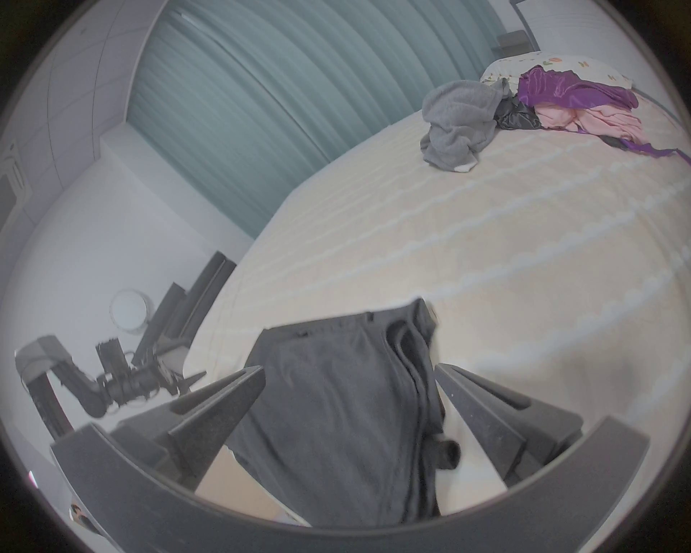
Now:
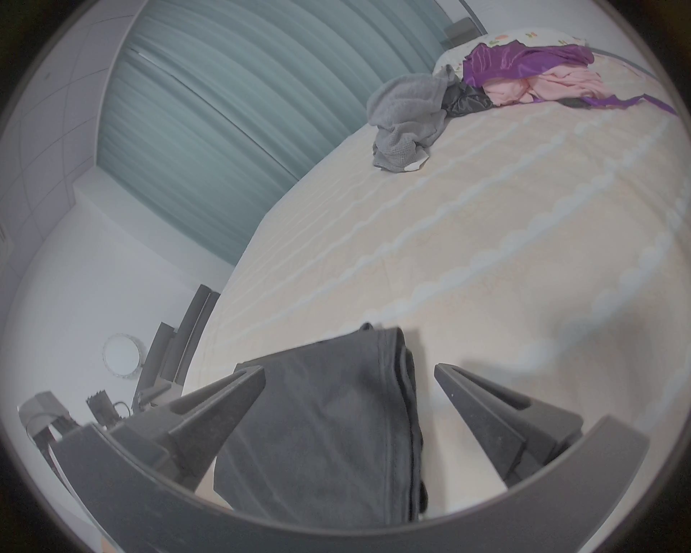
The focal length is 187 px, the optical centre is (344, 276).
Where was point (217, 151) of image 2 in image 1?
[252, 121]
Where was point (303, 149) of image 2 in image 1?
[339, 131]
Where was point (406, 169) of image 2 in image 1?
[456, 169]
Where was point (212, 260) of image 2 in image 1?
[231, 229]
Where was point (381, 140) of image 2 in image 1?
[436, 137]
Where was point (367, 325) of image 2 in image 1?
[418, 301]
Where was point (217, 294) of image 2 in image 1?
[232, 262]
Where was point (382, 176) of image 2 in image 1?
[430, 171]
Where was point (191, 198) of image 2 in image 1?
[219, 165]
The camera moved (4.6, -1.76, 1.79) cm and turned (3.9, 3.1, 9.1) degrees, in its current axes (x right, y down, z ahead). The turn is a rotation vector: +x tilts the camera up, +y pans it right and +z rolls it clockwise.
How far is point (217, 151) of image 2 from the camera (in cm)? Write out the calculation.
Same point in image 1: (252, 121)
Lens distortion: too large to triangulate
Estimated depth ≈ 123.5 cm
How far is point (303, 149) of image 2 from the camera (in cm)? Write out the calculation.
Same point in image 1: (339, 131)
Lens distortion: too large to triangulate
Estimated depth ≈ 128.3 cm
